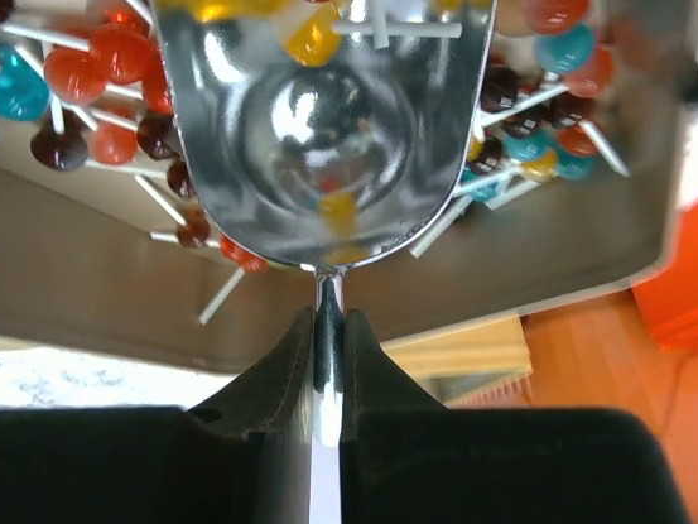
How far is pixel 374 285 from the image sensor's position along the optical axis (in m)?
0.221

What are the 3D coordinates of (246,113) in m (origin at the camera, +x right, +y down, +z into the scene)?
(-0.023, -0.034, 0.113)

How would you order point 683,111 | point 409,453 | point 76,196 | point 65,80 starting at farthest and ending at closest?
point 76,196 → point 65,80 → point 683,111 → point 409,453

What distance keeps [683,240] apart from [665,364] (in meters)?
0.086

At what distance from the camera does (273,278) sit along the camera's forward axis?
0.228 metres

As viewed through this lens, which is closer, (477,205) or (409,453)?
(409,453)

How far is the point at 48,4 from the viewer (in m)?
0.117

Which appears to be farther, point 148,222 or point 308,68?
point 148,222

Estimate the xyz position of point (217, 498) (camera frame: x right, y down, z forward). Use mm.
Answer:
(-11, 20, 42)

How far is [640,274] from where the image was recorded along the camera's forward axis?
6.55 inches

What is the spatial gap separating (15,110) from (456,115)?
4.91 inches

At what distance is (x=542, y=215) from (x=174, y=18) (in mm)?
148

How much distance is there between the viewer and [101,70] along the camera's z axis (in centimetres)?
13.1

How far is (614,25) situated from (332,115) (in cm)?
8.4

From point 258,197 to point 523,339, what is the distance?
24.4cm

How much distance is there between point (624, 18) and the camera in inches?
4.97

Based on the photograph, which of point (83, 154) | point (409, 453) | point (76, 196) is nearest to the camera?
point (409, 453)

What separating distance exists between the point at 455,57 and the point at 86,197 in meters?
0.144

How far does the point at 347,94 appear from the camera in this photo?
113 millimetres

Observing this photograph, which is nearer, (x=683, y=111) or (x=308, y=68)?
(x=683, y=111)

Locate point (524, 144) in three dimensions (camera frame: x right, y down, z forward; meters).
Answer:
(0.063, -0.042, 0.176)

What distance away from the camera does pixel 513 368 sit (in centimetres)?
30.6

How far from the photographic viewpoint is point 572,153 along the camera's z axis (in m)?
0.176
